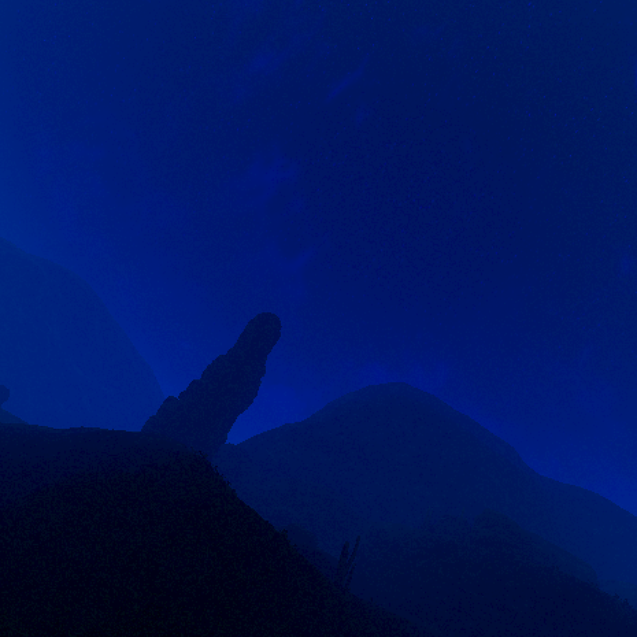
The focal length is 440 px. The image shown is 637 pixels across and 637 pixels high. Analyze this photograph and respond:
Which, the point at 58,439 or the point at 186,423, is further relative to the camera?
the point at 186,423

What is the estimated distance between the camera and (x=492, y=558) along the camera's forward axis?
50.2 meters

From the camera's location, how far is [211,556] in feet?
90.4

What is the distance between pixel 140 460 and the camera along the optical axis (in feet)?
139

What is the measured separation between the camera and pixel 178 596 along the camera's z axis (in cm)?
2484

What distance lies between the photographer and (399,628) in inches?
1422

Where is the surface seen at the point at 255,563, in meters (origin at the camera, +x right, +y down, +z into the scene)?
(-4.06, 16.39, 29.25)

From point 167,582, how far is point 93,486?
1189 cm

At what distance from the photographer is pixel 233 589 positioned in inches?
1050

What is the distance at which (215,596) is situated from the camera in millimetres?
25737

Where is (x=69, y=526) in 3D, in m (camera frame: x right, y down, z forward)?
(-15.59, 13.29, 28.68)

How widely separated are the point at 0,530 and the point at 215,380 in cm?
4134

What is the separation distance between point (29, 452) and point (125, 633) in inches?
1210

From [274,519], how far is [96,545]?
141 feet

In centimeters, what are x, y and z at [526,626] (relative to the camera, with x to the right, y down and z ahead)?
(2025, 3010, 4103)

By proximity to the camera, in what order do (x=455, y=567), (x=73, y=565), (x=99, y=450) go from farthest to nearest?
1. (x=455, y=567)
2. (x=99, y=450)
3. (x=73, y=565)

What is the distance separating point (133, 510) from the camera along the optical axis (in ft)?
102

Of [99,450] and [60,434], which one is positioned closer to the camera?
[99,450]

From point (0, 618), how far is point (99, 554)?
17.5 ft

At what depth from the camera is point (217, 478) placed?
1526 inches

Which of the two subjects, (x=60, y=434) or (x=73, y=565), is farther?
(x=60, y=434)

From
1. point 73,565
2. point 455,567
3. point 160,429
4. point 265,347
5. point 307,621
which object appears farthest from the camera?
point 265,347

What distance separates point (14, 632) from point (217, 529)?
36.2ft
